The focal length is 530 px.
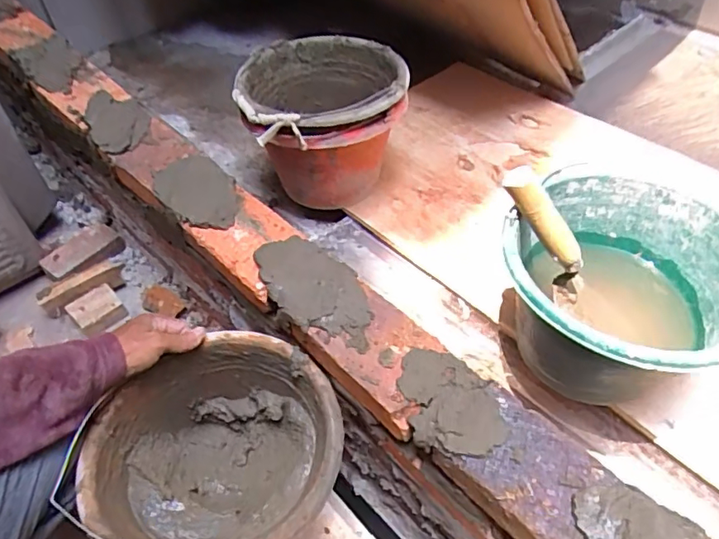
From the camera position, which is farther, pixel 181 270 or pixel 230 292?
pixel 181 270

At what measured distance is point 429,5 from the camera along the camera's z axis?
95.3 cm

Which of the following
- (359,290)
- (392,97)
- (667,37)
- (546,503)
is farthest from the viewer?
(667,37)

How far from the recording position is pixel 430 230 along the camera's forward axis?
0.824m

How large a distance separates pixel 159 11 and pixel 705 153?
113.3 centimetres

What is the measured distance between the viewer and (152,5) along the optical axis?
1123 mm

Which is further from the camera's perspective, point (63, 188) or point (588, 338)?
point (63, 188)

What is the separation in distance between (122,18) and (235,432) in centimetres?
91.3

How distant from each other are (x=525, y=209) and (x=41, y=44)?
2.683 feet

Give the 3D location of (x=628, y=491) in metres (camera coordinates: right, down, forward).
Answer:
(0.238, 0.197, 0.474)

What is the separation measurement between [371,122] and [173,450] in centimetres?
47.6

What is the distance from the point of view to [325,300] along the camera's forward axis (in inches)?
23.85

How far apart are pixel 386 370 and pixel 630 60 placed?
1.071 m

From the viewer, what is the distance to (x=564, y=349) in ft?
1.873

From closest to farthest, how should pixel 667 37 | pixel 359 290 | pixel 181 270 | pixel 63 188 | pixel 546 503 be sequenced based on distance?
pixel 546 503, pixel 359 290, pixel 181 270, pixel 63 188, pixel 667 37

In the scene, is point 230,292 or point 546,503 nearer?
point 546,503

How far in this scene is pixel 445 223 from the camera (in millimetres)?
833

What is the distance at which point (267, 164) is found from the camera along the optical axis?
3.079 feet

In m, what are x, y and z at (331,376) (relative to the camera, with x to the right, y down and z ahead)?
(-0.031, 0.120, 0.601)

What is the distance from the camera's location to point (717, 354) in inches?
18.42

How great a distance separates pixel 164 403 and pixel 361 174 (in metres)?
0.443

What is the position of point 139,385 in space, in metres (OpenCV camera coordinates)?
(-0.239, 0.126, 0.579)

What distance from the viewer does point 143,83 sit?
3.560 ft
